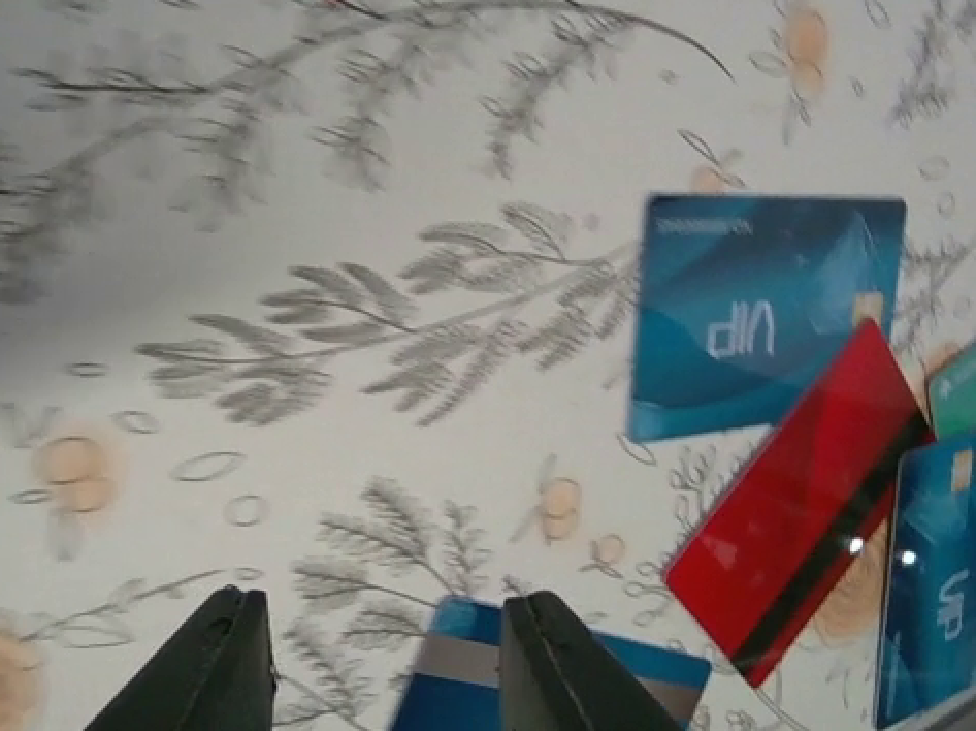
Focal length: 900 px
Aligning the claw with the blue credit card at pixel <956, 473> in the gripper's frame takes 0.16 m right and 0.07 m down.
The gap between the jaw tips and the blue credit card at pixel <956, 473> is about 0.22 m.
